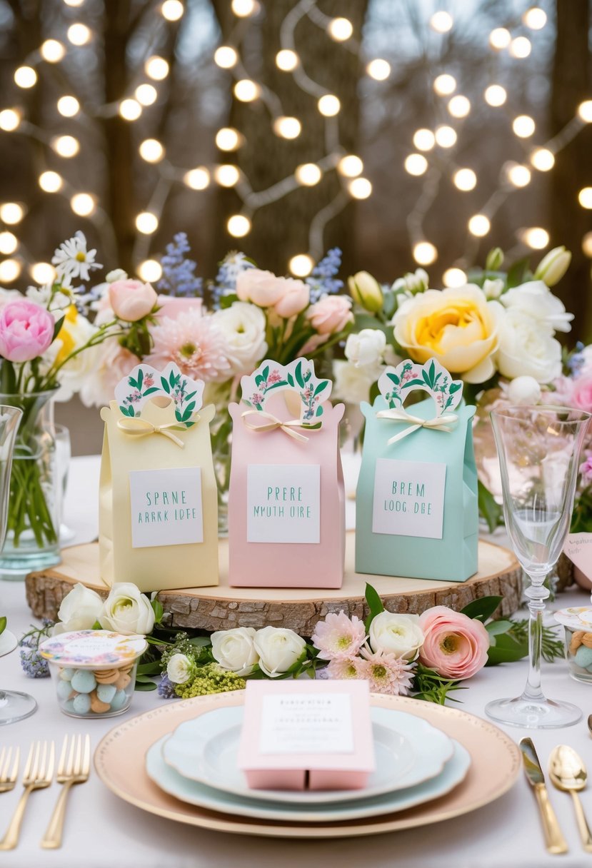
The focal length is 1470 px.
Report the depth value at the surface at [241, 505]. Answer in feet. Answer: 4.7 feet
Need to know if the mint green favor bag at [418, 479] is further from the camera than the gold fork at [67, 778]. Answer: Yep
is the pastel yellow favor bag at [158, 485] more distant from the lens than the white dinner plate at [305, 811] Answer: Yep
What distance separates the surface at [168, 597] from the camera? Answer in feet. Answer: 4.7 feet
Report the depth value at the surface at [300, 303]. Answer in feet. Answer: 5.5 feet
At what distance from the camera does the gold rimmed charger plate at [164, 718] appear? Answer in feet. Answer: 4.0 feet
